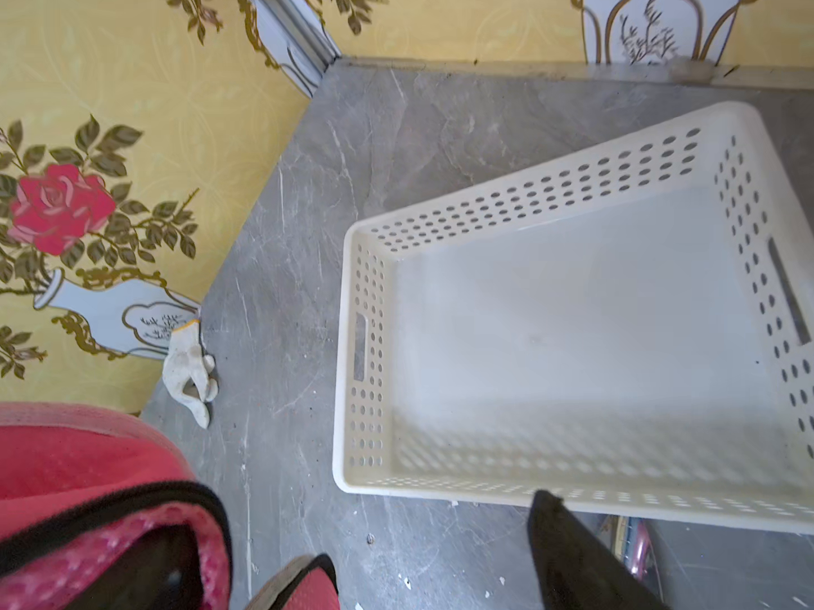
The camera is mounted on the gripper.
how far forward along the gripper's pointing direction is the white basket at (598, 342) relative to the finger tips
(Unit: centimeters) 22.1cm
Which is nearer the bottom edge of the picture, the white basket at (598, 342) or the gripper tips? the gripper tips
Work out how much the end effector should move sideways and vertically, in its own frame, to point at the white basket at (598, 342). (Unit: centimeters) 20.7cm to the right and 9.7cm down
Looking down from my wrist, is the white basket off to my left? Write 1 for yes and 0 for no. 0
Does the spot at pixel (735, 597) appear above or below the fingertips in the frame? below
